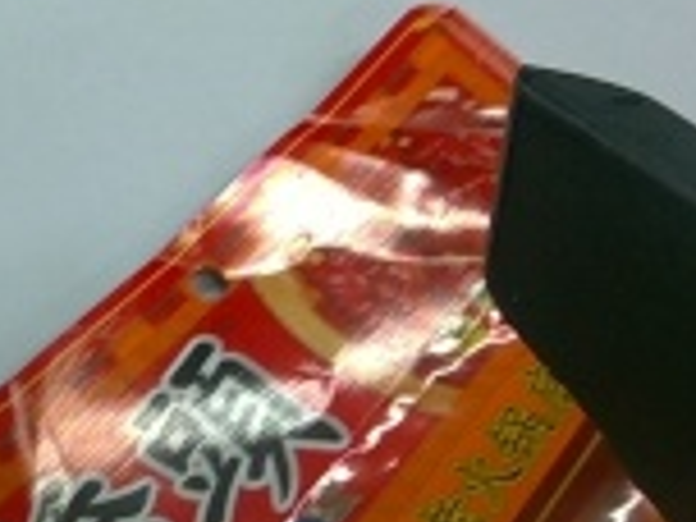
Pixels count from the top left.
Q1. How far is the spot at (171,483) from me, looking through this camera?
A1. about 17.2 cm

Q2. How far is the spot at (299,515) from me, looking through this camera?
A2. about 17.3 cm

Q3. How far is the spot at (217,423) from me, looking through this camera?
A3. about 18.1 cm

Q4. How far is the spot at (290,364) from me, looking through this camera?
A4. about 19.2 cm

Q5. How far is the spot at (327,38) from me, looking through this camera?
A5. about 25.4 cm

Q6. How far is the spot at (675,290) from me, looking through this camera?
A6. about 8.9 cm

